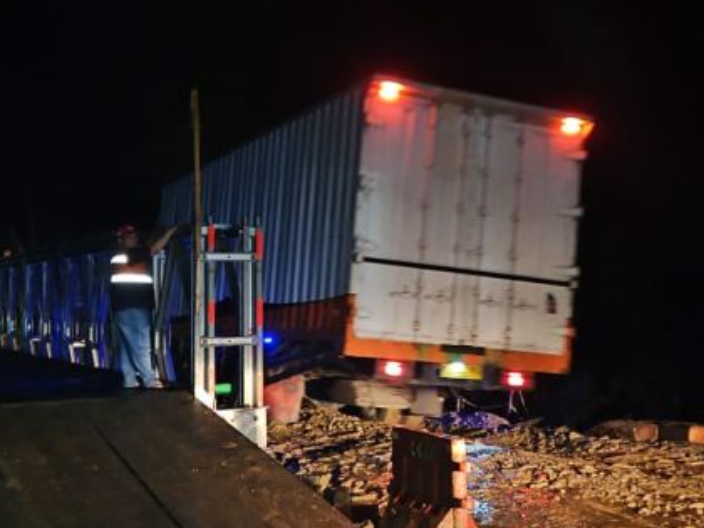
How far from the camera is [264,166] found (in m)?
12.6

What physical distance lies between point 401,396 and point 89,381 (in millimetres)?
3440

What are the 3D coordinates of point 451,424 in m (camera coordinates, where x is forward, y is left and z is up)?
(12.34, -1.25, -2.01)

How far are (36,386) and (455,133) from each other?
17.3 ft

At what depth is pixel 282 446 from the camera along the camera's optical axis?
33.4 ft

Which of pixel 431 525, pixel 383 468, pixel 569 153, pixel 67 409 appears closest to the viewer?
pixel 431 525

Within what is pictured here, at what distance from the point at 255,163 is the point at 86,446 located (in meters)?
6.76

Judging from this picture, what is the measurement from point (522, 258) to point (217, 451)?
4682 millimetres

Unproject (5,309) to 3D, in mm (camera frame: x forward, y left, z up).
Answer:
(18025, 6199, -818)

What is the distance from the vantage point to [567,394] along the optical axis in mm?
15298

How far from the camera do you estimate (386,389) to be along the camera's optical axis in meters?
10.5

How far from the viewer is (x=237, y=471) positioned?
6.40 metres

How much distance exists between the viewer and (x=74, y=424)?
698cm

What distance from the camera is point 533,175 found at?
33.7ft

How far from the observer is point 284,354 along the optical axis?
37.6 ft

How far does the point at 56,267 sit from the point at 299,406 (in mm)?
4934

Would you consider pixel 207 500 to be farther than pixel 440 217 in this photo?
No

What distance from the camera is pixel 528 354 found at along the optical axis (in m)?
10.5

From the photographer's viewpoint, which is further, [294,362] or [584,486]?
[294,362]

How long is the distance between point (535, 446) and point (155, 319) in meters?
4.23

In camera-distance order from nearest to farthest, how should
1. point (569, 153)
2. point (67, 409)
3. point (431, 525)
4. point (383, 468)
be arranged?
point (431, 525) < point (67, 409) < point (383, 468) < point (569, 153)

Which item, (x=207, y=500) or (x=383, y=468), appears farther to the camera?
(x=383, y=468)

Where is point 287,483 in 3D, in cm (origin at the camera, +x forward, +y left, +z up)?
(627, 40, -139)
